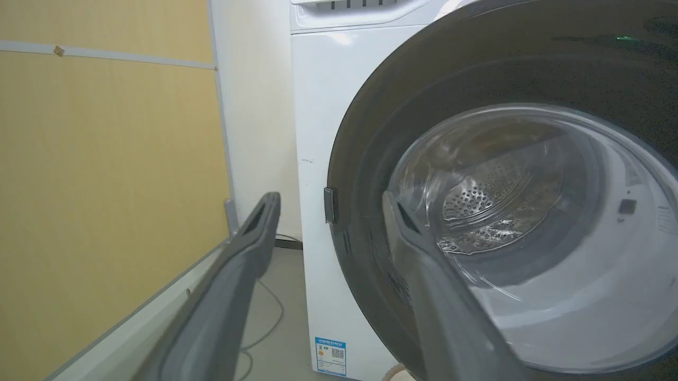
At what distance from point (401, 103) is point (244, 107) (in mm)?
796

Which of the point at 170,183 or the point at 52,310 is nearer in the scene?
the point at 52,310

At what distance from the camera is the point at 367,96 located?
0.349 metres

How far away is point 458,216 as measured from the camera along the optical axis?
0.459 meters

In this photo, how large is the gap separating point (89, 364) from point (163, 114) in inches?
27.85

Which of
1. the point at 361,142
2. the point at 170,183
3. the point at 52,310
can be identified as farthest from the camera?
the point at 170,183

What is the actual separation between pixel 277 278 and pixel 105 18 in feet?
2.983

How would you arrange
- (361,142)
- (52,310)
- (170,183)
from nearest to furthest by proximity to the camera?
(361,142)
(52,310)
(170,183)

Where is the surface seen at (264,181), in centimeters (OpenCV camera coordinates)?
(-29.8, -0.8, 107.1)

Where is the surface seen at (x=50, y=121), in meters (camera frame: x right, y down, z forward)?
(-0.607, -0.131, 0.520)

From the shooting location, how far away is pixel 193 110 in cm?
86.9

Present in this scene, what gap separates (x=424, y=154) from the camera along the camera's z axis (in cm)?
40.3

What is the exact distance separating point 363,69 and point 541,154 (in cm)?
29.7

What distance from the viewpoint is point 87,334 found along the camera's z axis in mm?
627

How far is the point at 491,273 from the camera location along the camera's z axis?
1.456ft

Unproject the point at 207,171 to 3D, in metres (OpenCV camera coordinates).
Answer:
(-0.479, -0.045, 0.965)

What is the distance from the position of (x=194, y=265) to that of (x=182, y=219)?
0.199m

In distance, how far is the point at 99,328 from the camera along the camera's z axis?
2.153 feet

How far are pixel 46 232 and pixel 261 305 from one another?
588mm

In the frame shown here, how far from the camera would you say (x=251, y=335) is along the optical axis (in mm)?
743

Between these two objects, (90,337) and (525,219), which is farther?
(90,337)

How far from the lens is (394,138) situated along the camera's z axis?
37.0 cm
